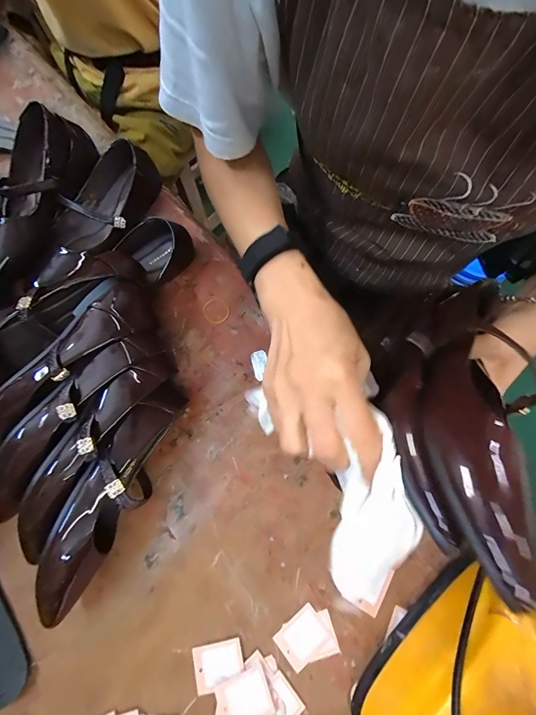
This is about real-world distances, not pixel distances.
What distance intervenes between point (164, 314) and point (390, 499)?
13.66 inches

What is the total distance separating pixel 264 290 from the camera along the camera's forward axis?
0.264m

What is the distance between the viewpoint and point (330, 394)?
202mm

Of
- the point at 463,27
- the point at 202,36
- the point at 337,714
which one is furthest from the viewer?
the point at 337,714

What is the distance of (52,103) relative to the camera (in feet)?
1.690

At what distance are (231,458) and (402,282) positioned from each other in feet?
0.981

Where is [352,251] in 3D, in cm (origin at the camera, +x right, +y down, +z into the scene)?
(9.9, -12.5, 37.2)

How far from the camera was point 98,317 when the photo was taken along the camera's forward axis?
0.324 meters

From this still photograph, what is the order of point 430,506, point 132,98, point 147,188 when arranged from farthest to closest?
point 132,98 → point 147,188 → point 430,506

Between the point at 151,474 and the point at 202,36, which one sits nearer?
the point at 202,36

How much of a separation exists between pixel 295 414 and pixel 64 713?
397 mm

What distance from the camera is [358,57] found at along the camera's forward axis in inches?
6.52

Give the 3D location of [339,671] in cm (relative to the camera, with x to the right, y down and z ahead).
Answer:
(7.1, 31.4, 31.5)

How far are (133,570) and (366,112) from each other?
458 mm

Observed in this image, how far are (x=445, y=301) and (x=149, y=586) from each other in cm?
41.8

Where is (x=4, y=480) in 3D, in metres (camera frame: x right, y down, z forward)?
(-0.271, 0.127, 0.324)

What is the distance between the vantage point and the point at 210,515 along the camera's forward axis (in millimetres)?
358

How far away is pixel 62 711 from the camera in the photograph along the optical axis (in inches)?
12.34

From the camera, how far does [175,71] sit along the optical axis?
9.61 inches

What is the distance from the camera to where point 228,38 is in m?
0.204

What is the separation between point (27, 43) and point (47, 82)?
9.1 cm

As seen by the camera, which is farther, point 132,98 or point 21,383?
point 132,98

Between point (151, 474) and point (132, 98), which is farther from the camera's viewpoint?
point (132, 98)
